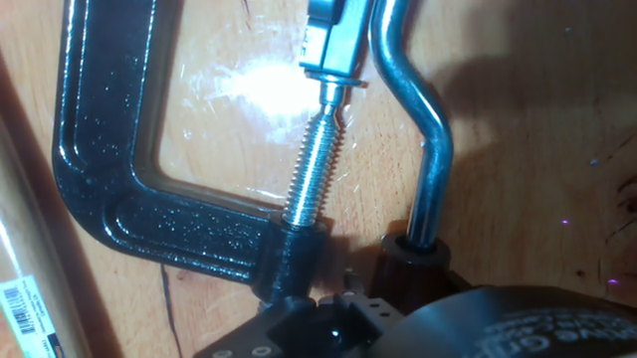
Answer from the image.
Input: Between the surface at (119, 339) and the surface at (259, 215), what's closest to the camera?
Options: the surface at (119, 339) | the surface at (259, 215)
Output: the surface at (259, 215)
Input: which one is more distant the surface at (601, 122) or the surface at (409, 276)
Options: the surface at (601, 122) | the surface at (409, 276)
Output: the surface at (601, 122)
Input: I want to know how far the surface at (1, 119) is from the surface at (129, 133).
Options: 63 millimeters | 105 millimeters | 37 millimeters
Output: 63 millimeters
Input: Not the pixel distance, the real one: how far is the surface at (484, 38) from the surface at (409, 276)?
Options: 61 millimeters | 112 millimeters | 34 millimeters
Output: 112 millimeters
Input: Estimate the distance that separates the surface at (601, 122) and the surface at (119, 339).
Options: 263 millimeters | 522 millimeters | 132 millimeters | 1039 millimeters
Output: 263 millimeters
